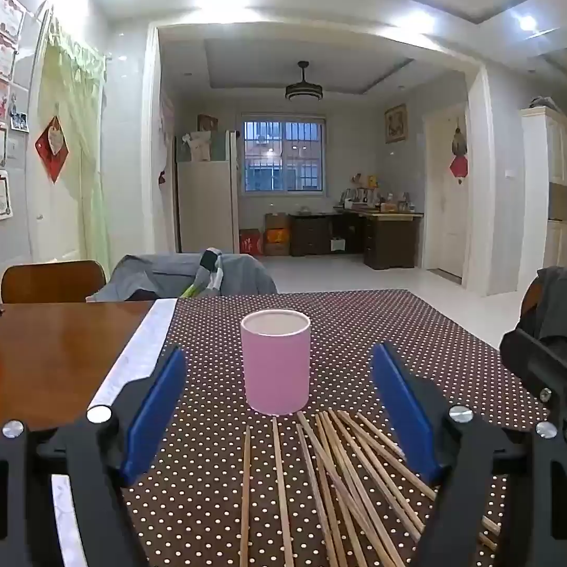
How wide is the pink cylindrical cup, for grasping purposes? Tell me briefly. Roughly 0.077 m.
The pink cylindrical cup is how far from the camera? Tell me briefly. The camera is 0.338 m from the pink cylindrical cup.
